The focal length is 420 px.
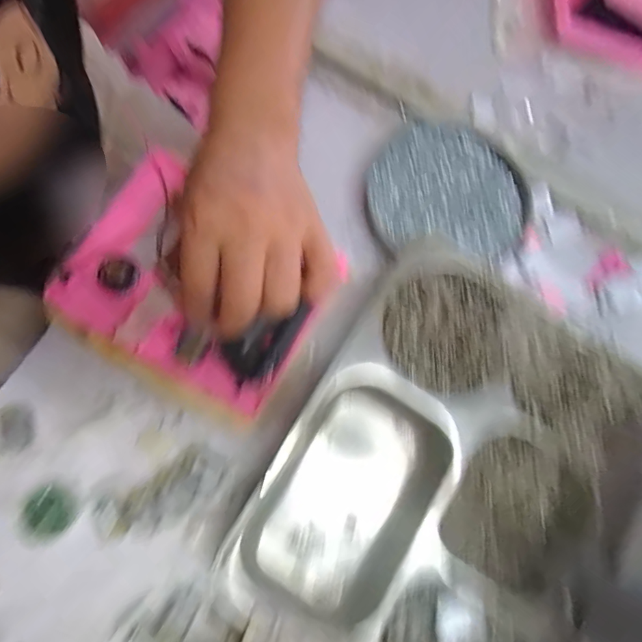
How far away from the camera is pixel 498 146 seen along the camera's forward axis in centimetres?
36.8

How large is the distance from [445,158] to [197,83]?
0.622 meters

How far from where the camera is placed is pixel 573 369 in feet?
0.997

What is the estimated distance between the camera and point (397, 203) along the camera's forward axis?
13.98 inches

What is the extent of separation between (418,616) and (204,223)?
27.3cm

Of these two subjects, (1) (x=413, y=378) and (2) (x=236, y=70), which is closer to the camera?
(2) (x=236, y=70)

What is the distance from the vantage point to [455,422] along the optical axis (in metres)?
0.299

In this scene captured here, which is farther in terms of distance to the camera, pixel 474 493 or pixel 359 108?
pixel 359 108

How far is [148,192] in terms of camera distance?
0.314m

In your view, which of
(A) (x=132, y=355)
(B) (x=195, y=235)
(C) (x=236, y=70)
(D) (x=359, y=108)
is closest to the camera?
(B) (x=195, y=235)

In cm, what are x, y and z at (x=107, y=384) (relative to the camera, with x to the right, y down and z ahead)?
(-15.7, 4.7, 30.5)

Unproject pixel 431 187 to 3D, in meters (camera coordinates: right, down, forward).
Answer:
(0.094, -0.113, 0.360)

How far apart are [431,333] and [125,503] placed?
0.242 m

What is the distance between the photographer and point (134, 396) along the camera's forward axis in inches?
11.99

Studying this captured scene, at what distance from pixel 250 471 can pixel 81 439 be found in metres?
0.122

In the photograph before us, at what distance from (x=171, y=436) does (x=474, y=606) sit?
0.757 feet

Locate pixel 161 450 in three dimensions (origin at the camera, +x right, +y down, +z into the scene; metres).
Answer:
(-0.114, 0.092, 0.297)

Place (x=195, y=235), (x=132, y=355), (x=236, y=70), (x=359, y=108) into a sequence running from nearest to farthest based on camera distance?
(x=195, y=235)
(x=236, y=70)
(x=132, y=355)
(x=359, y=108)

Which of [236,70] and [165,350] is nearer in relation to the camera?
[236,70]

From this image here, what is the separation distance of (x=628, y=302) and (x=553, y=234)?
8.2cm

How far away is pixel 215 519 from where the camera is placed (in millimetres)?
290

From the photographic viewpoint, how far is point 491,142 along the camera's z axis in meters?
0.366

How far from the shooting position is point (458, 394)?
0.982 feet
